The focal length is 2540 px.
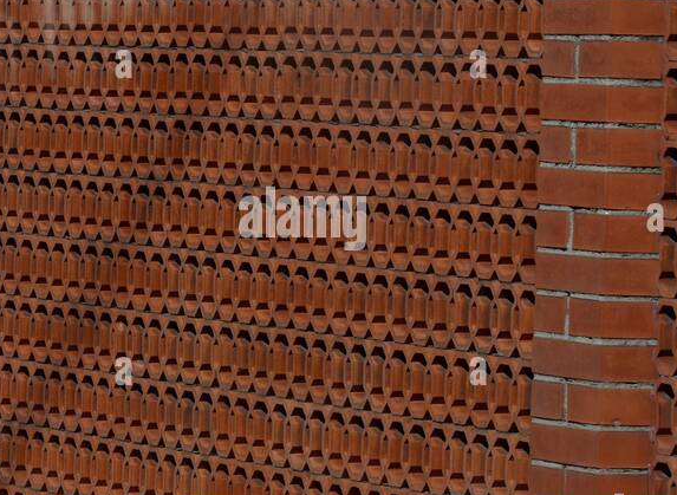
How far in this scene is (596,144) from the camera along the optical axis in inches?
274

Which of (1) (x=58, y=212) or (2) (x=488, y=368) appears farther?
(1) (x=58, y=212)

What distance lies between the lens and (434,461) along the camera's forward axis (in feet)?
24.8

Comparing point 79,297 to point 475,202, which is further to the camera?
point 79,297

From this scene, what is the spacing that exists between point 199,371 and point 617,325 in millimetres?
1873

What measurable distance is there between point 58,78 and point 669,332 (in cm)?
285

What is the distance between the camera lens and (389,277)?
771cm

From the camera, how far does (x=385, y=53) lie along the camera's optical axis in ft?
25.4

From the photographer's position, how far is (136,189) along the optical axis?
8.60 meters

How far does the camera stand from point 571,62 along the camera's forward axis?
23.1 ft

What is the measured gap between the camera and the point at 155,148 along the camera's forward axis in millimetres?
8527

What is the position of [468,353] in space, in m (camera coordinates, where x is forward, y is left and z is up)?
(7.47, -0.38, -0.31)

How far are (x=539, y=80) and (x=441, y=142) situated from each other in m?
0.42

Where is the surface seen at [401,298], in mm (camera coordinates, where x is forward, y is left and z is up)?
(7678, -189, -154)

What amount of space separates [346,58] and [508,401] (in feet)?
4.09

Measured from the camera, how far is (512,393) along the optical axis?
24.1 feet

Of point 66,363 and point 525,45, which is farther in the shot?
point 66,363

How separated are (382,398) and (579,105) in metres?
1.24

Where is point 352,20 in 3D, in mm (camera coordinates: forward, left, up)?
(7849, -44, 700)

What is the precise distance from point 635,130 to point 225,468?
205cm

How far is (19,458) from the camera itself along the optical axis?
9.07 m
